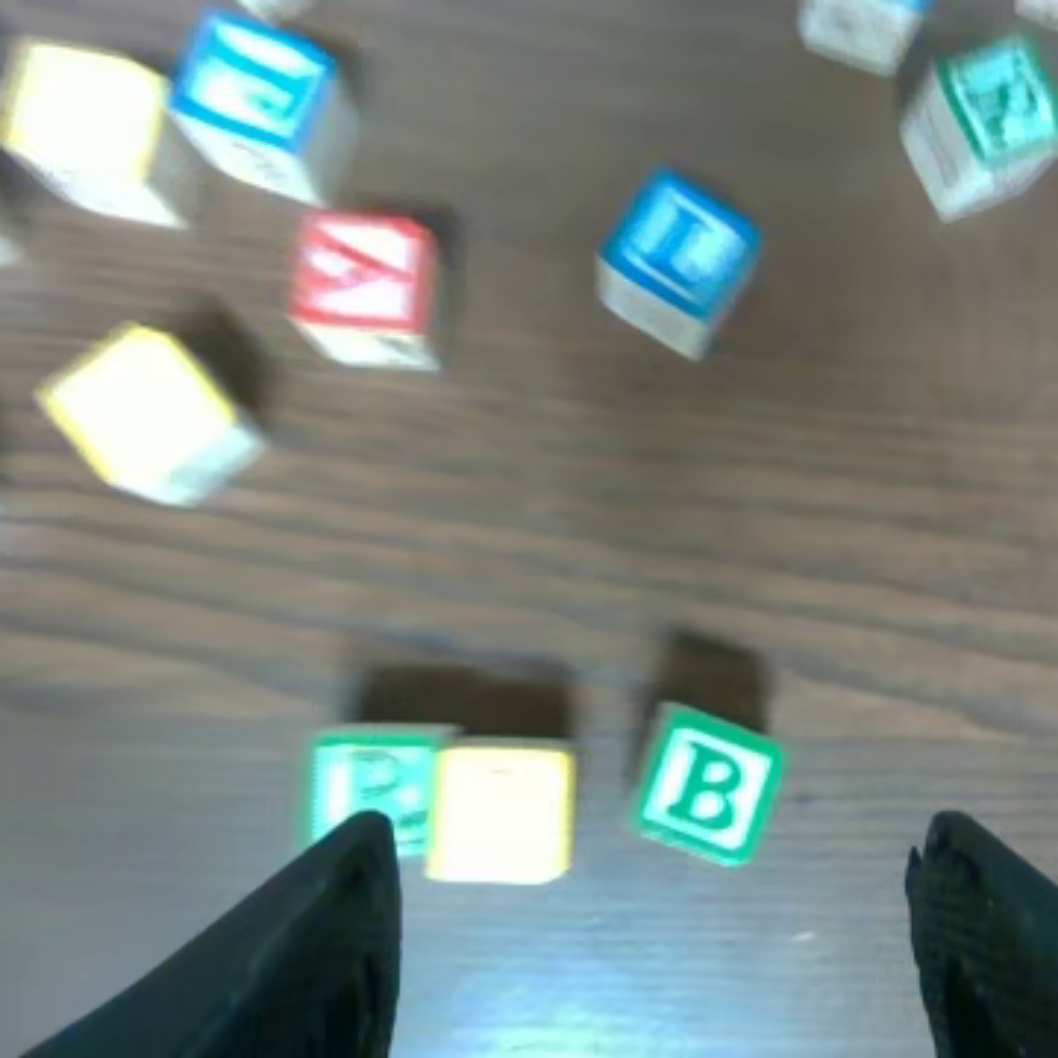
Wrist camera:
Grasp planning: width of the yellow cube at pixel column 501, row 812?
Approx. 0.033 metres.
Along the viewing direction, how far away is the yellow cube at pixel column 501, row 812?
Approx. 0.223 metres.
